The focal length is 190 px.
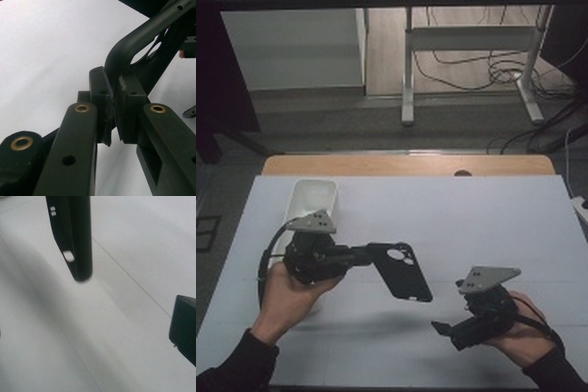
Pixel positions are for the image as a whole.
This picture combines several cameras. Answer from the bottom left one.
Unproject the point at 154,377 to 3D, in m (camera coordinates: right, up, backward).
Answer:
(0.045, -0.068, -0.168)

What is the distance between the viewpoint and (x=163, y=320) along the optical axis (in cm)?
19.4

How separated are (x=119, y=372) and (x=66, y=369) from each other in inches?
1.76

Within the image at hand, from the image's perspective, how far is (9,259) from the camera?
211 mm

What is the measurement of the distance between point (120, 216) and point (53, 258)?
0.108m

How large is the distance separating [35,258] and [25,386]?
133 mm

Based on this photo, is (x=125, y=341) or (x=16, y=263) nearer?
(x=125, y=341)

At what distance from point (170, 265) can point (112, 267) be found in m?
0.063

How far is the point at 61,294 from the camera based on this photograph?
0.642ft

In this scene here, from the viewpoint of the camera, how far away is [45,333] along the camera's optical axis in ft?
0.574

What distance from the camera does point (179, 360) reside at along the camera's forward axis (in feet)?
0.581

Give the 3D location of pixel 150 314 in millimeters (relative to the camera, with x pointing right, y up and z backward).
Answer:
(48, -20, -195)

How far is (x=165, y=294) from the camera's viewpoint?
0.681 ft

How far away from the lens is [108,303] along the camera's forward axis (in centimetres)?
19.6

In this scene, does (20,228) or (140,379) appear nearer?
(140,379)

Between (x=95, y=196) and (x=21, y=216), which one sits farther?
(x=95, y=196)

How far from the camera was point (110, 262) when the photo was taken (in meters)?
0.222
